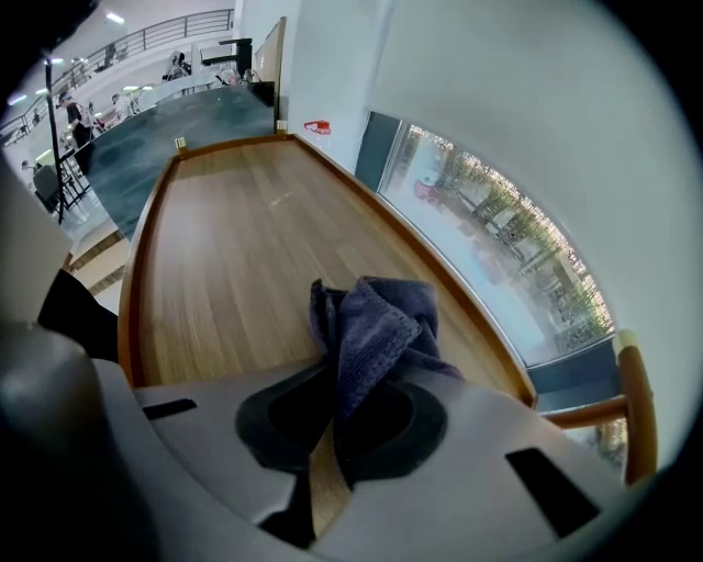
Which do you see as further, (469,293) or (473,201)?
(473,201)

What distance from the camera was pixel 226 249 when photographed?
0.139 m

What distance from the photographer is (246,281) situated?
0.128 m

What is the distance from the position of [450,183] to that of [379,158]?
0.358m

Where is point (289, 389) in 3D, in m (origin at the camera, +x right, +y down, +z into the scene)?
(-0.026, 0.051, 0.064)

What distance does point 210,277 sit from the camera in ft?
0.394

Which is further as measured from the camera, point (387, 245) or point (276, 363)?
point (387, 245)

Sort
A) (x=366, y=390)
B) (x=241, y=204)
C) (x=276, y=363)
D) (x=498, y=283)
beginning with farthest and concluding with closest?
(x=498, y=283)
(x=241, y=204)
(x=276, y=363)
(x=366, y=390)

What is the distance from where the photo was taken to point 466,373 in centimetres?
12.1

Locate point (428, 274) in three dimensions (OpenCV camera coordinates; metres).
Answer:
(0.091, -0.001, 0.175)

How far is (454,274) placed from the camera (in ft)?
0.540

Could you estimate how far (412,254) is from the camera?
0.187 m

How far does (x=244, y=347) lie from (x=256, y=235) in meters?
0.111

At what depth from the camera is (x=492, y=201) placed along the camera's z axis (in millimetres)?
502

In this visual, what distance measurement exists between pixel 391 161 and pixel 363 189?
0.480m

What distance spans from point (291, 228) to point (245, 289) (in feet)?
0.270

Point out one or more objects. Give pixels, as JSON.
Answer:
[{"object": "cloth", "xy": [374, 328]}]

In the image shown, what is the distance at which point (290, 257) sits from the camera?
15.1cm
